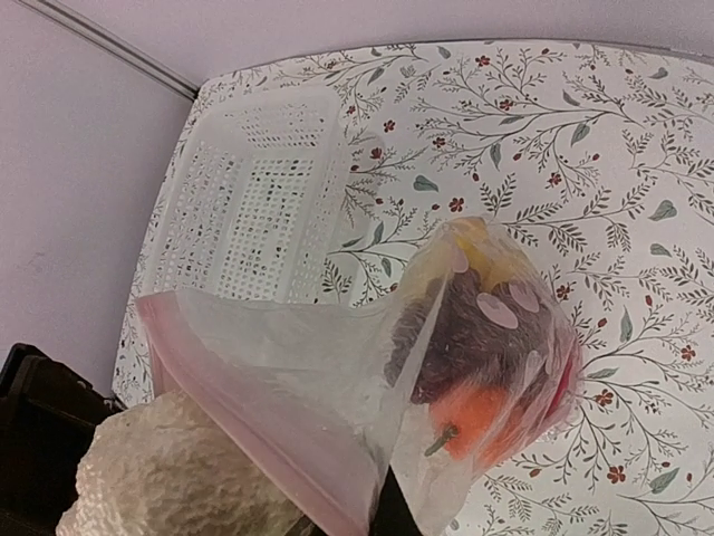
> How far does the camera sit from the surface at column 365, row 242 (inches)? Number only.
17.0
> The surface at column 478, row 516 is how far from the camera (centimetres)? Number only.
30.5
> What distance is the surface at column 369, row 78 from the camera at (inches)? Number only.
19.1
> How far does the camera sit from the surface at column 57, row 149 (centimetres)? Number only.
54.2
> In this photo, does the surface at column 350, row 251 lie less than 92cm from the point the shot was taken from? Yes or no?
yes
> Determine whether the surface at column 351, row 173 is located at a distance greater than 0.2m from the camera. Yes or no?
yes
